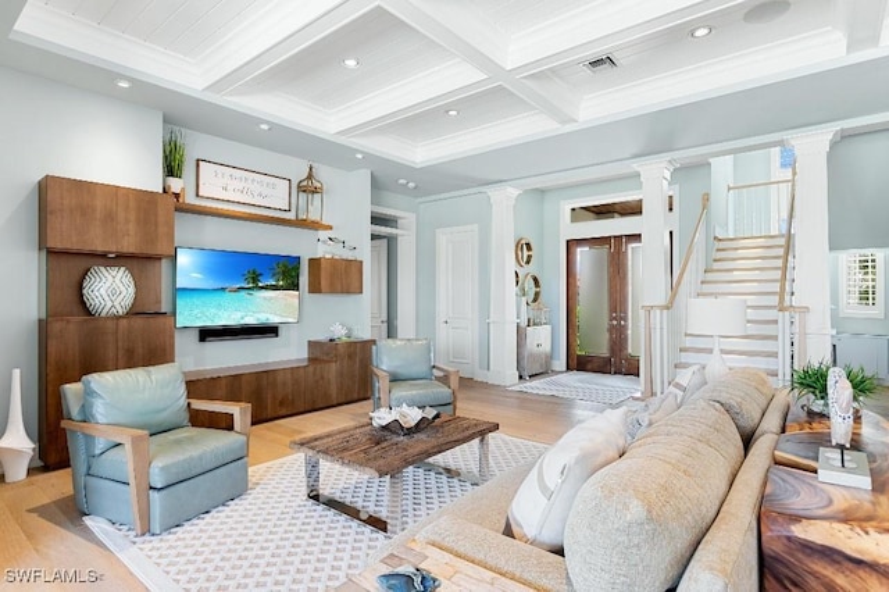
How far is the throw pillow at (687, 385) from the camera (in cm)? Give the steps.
Edges: (673, 393), (704, 365)
True span ≈ 22.4 cm
Span in the image = √((704 − 673)² + (393 − 365)²) = 42 px
Focal length ≈ 500 px
Distance from the camera = focal length × true span ÷ span in the image = 500 × 22.4 ÷ 42 = 266.7 cm
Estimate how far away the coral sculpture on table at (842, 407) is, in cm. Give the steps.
Edges: (840, 367), (840, 446)
True span ≈ 25.2 cm
Span in the image = 446 − 367 = 79 px
Distance from the camera = focal length × true span ÷ span in the image = 500 × 25.2 ÷ 79 = 159.5 cm
